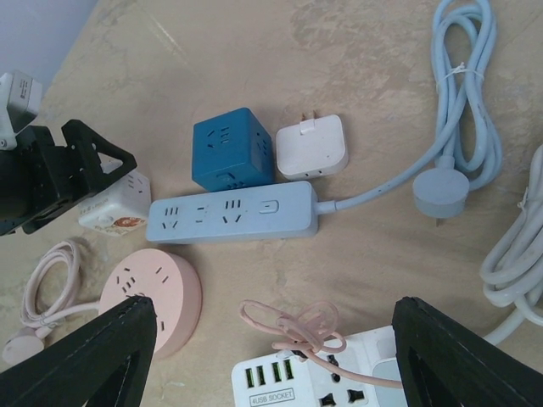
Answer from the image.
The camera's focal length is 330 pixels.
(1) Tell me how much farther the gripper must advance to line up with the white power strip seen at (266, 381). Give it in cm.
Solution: 8.4
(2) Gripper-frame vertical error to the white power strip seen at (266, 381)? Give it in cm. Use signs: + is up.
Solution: -14.6
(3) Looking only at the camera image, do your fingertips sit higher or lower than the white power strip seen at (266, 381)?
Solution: higher
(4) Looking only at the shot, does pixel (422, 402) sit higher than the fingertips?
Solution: no
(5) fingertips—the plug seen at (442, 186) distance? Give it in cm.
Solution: 18.4
